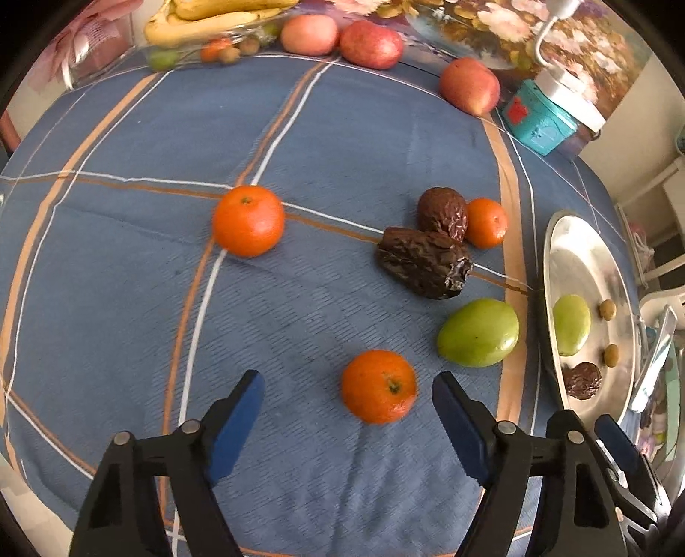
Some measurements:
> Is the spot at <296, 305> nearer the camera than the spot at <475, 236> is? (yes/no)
Yes.
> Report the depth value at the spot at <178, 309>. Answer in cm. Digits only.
12.3
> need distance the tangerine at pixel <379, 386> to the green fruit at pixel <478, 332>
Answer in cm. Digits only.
6.0
